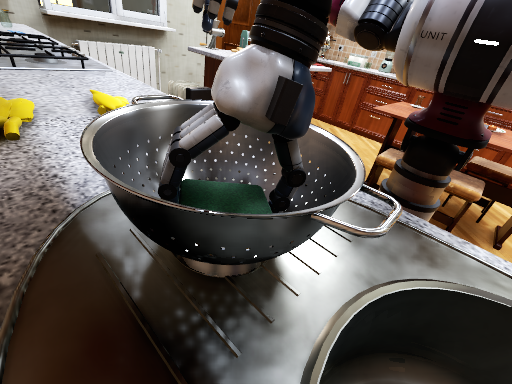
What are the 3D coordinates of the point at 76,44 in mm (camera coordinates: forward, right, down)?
(2510, -1792, -1473)

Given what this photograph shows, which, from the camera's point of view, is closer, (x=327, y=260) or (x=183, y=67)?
(x=327, y=260)

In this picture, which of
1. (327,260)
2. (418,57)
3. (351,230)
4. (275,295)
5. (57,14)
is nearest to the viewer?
(351,230)

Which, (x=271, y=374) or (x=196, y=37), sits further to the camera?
(x=196, y=37)

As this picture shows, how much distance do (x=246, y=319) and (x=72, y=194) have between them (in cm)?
27.0

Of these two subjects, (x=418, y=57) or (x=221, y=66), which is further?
(x=418, y=57)

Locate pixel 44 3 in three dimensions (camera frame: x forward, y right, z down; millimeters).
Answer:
(2236, -1881, -1677)

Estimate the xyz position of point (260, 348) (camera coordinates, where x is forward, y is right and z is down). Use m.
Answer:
(0.198, 0.004, 0.123)

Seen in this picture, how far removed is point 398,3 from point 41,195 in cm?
78.5

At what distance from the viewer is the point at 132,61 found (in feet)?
9.565

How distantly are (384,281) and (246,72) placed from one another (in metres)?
0.255

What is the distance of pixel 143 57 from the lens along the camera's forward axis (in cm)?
298.0

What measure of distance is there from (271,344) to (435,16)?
622 millimetres

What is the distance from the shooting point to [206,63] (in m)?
2.485

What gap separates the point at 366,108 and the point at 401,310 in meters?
3.959

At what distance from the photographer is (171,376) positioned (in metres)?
0.173

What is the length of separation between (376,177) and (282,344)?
2.187 m

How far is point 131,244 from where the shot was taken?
26.5 centimetres

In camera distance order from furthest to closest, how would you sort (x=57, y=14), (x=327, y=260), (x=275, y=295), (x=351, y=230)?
(x=57, y=14)
(x=327, y=260)
(x=275, y=295)
(x=351, y=230)

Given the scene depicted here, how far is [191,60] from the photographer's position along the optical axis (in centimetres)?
354.9

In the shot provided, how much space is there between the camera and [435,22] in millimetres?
476

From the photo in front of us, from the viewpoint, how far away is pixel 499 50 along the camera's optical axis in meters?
0.431

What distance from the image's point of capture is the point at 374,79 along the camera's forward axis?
11.575 feet
